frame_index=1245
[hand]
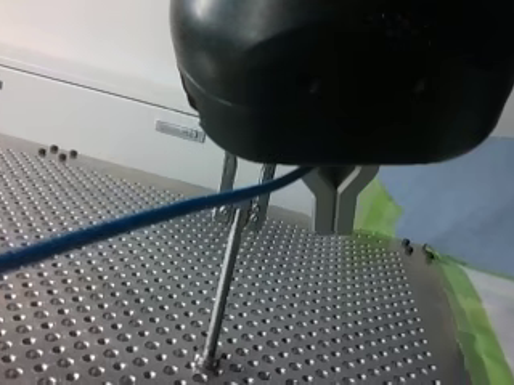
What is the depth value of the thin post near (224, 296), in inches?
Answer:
12.6
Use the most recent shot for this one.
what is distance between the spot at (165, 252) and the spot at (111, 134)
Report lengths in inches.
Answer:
31.8
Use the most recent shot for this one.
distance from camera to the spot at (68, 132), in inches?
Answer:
49.0
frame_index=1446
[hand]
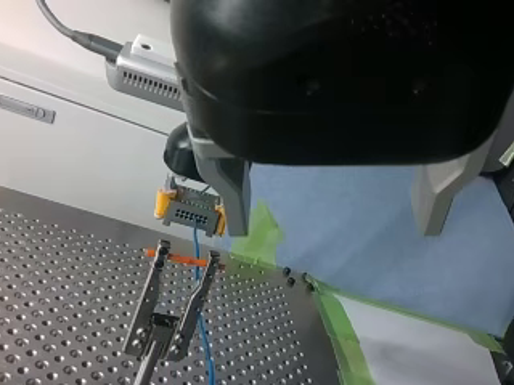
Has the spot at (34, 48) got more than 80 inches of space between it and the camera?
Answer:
No.
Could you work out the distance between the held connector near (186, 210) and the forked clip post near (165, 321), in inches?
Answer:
7.0
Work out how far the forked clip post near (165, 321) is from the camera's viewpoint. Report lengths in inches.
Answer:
10.3
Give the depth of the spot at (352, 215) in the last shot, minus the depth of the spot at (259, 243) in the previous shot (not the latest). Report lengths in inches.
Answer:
16.5
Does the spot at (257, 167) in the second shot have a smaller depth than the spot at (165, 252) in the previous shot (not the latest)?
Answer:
No.
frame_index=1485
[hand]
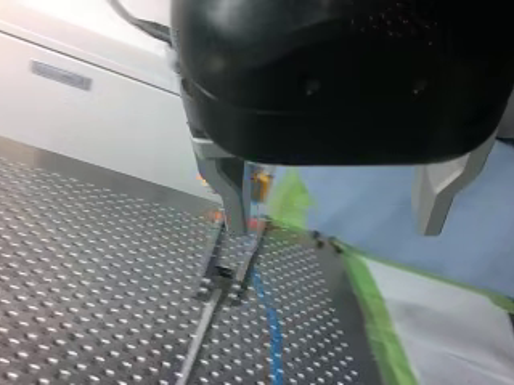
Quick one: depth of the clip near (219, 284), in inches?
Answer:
11.9
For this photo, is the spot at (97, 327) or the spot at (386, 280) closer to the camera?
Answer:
spot at (97, 327)
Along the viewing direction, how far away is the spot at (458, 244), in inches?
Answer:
36.7
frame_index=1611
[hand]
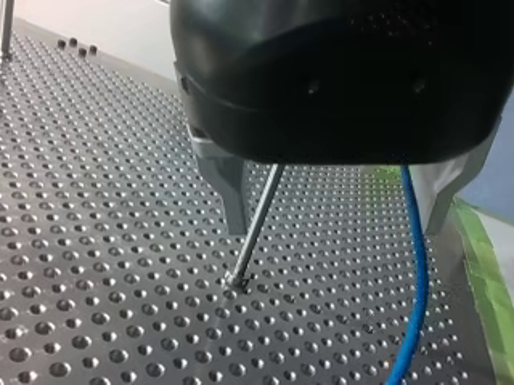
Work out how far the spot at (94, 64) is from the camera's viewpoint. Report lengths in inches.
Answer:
25.7
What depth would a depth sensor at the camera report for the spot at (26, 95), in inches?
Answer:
19.9
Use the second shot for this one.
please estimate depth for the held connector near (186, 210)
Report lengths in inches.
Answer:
17.0
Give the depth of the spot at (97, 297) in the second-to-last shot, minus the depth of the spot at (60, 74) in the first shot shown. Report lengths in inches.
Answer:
-30.8
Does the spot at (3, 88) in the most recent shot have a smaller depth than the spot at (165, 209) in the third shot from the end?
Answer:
No.
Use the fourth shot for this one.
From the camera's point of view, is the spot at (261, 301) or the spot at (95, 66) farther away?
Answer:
spot at (95, 66)
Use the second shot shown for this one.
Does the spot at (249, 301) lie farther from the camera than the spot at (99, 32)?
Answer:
No.
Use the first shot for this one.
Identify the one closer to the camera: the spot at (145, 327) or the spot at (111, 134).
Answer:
spot at (145, 327)
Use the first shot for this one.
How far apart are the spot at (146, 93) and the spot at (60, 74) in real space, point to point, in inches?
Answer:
8.3
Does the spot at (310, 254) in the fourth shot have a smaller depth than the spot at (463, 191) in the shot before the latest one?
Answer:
Yes.
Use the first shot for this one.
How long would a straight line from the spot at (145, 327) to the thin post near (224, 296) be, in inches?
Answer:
3.0
